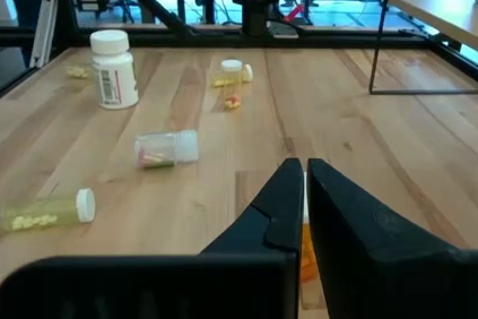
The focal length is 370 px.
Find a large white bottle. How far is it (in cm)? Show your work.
Location: (113, 67)
Edge pixels: (107, 29), (119, 109)
Span in pixels = √((119 - 107)² + (109 - 29)²) = 81 px
Real span ≈ 10.2 cm
Distance = focal length × real span / span in pixels = 370 × 10.2 / 81 = 46.6 cm
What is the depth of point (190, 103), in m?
0.507
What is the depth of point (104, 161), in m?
0.378
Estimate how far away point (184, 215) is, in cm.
31.4
